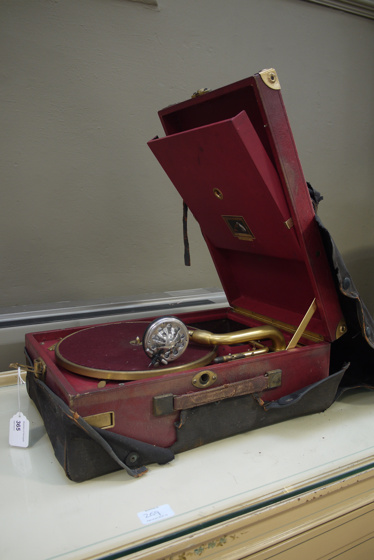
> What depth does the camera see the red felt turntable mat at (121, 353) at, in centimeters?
73.6 centimeters
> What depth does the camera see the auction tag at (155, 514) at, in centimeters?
58.2 centimeters
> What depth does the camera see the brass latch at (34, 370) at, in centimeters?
73.3 centimeters
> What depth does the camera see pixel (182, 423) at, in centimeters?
66.9 centimeters
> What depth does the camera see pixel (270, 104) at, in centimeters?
65.4 centimeters
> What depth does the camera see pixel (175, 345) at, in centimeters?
70.2 centimeters
